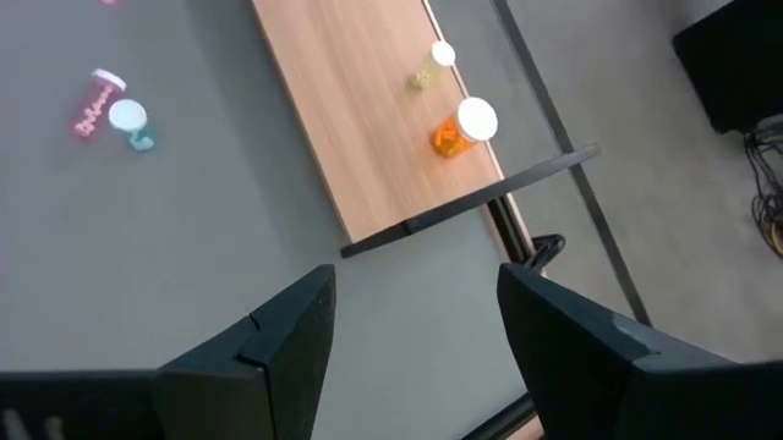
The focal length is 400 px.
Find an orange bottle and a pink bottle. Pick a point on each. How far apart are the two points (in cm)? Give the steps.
Orange bottle: pixel (469, 127), depth ≈ 38.3 cm
Pink bottle: pixel (107, 84), depth ≈ 37.2 cm
Offset in the image plane ≈ 34.4 cm
Depth offset = 38.3 − 37.2 = 1.1 cm
Distance = √(offset in the image plane² + depth offset²) = √(34.4² + 1.1²) = 34.4 cm
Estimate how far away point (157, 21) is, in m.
0.41
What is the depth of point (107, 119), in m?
0.38
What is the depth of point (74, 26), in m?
0.38
